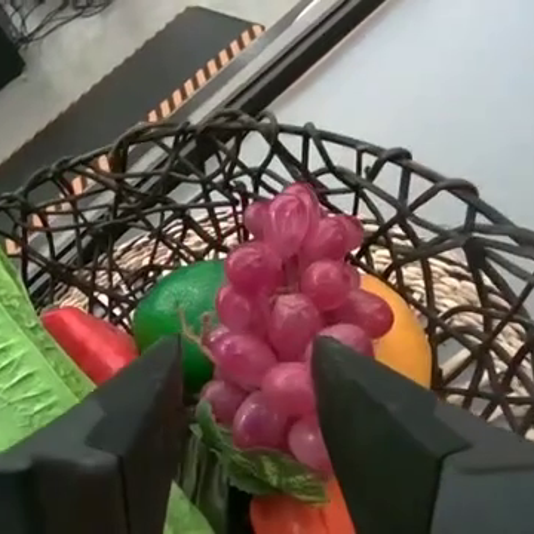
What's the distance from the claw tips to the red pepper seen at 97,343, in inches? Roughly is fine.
5 in

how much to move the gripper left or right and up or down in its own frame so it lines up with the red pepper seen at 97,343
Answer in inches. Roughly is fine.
Left: 2 in; down: 2 in

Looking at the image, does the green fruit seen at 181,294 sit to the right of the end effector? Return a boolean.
False

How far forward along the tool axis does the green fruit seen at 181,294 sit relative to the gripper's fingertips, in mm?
109 mm

